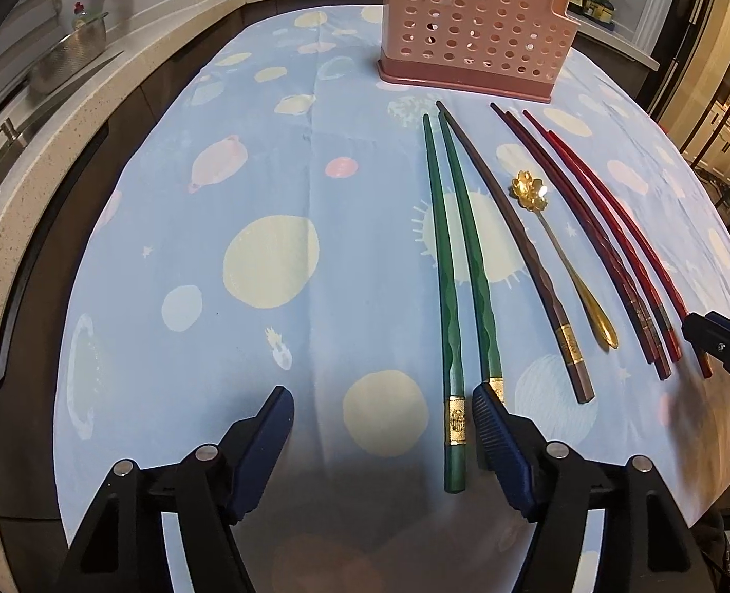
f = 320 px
Question: How far back from the lens is pixel [260, 473]?
A: 15.7 cm
B: 4.1 cm
C: 8.0 cm
D: 2.1 cm
Answer: C

Question: From this vantage point, how far off is pixel [647, 329]?
A: 34.0 cm
B: 13.0 cm
C: 21.0 cm
D: 55.0 cm
Answer: B

Question: From this vantage point, how far off is pixel [397, 146]?
A: 19.1 cm
B: 28.2 cm
Answer: A

